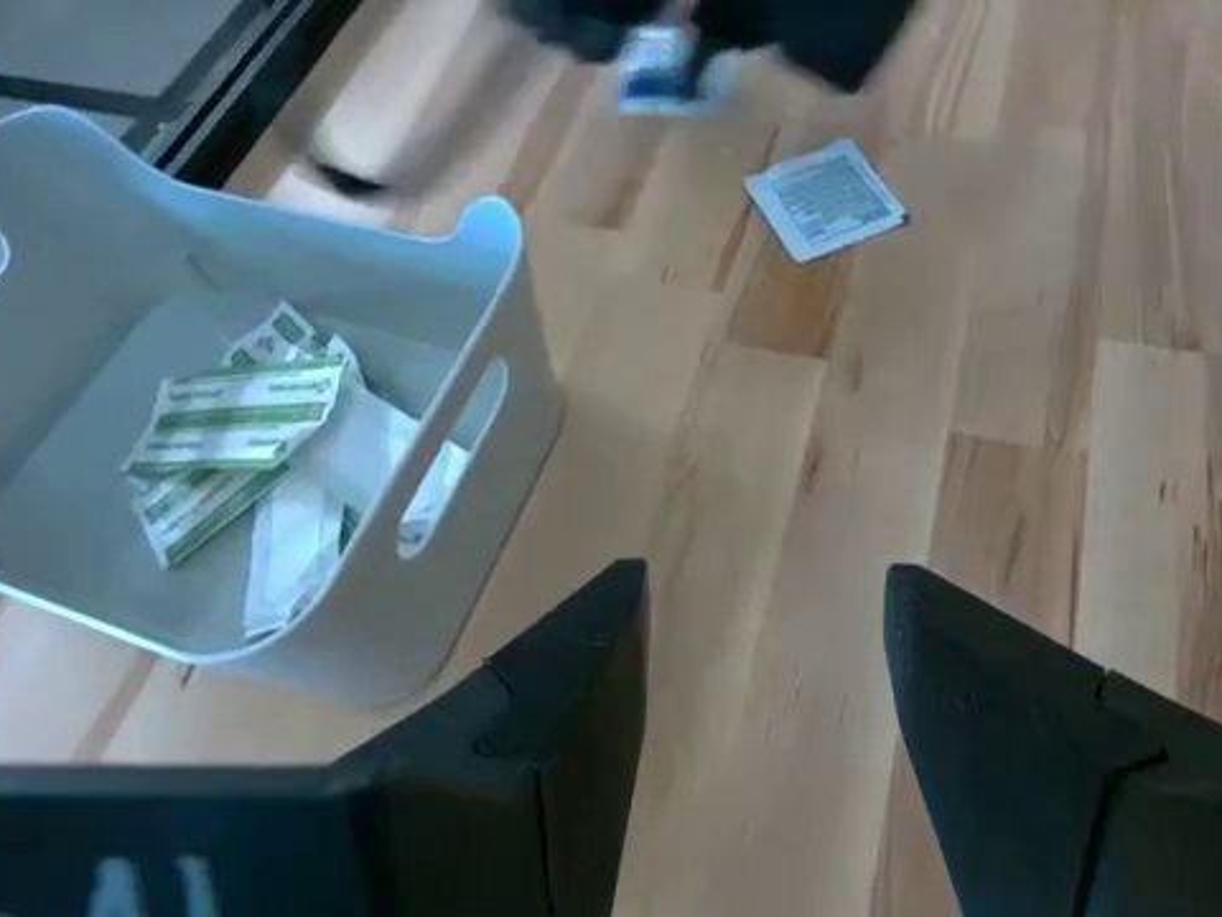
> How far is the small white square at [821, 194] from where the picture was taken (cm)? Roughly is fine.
33 centimeters
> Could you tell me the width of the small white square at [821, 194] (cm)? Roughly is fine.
5 centimeters
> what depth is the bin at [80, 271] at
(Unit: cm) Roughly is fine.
29 centimeters
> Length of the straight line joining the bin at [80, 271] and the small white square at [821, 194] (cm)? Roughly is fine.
27 centimeters
